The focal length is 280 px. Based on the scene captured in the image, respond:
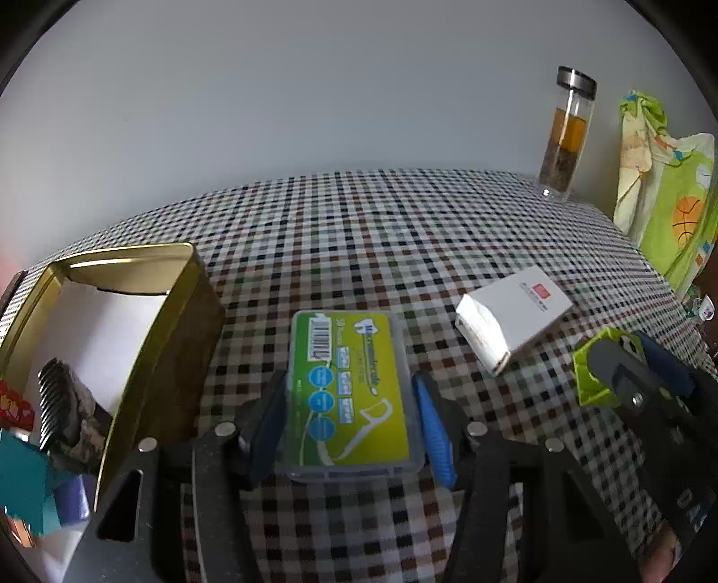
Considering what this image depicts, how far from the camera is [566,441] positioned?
10.1 cm

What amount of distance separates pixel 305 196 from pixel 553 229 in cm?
27.8

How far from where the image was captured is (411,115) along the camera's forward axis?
271 mm

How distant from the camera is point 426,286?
6.90 inches

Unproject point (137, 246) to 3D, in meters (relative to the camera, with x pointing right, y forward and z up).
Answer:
(-0.128, 0.125, 0.036)

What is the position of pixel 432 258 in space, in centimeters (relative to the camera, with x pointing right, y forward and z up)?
(6.0, 19.5, 3.5)

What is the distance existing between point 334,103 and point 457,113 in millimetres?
159

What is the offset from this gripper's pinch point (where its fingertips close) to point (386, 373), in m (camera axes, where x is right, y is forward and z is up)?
(0.014, -0.026, 0.009)

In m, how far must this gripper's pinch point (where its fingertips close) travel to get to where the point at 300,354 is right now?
0.03

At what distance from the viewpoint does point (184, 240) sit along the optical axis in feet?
0.72

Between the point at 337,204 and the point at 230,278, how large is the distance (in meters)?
0.12

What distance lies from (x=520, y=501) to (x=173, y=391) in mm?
167

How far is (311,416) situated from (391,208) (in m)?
0.21

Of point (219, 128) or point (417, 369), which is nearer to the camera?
point (417, 369)

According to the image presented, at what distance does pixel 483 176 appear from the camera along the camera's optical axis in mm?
323

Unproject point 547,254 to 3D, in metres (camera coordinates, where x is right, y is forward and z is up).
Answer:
(0.186, 0.208, 0.050)

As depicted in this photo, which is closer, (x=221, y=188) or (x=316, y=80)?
(x=316, y=80)

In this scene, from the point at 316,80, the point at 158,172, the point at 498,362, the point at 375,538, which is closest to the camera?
the point at 375,538

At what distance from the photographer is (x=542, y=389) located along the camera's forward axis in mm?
123

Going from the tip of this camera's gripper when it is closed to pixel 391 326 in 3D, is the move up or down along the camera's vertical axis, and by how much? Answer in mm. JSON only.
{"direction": "up", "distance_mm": 26}

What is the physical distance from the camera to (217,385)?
0.13 metres

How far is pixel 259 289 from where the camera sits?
17.4 cm

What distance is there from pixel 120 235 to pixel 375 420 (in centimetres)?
35.7

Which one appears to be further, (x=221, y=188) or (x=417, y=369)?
(x=221, y=188)

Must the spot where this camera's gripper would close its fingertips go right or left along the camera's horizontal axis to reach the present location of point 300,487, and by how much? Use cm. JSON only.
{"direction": "left", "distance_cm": 2.1}

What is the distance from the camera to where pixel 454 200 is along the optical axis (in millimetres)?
264

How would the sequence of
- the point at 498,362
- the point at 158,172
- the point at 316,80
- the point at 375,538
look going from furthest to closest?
the point at 158,172
the point at 316,80
the point at 498,362
the point at 375,538
